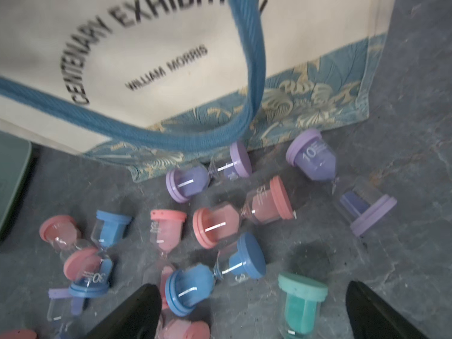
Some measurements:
Input: To crop this photo so the blue hourglass seen at (214, 276) is cut out but the teal hourglass seen at (301, 305) stays in, which side should be trimmed: left or right?
Output: left
Input: Shifting the gripper to the camera's left: is that moving closer to the blue hourglass seen at (214, 276)?
Output: yes
Input: If this photo were printed on thin paper and viewed from the printed side, on which side would the canvas bag seen at (50, 37) be: right or left?
Output: left
